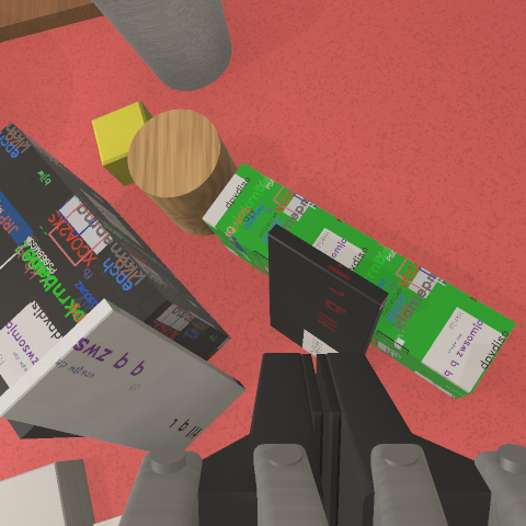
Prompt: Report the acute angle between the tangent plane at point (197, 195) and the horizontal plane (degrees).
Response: 90 degrees

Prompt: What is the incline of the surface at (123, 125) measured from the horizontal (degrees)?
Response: 0 degrees

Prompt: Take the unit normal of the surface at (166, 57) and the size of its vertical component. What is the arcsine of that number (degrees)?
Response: 6 degrees

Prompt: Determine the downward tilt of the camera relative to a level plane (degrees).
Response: 70 degrees

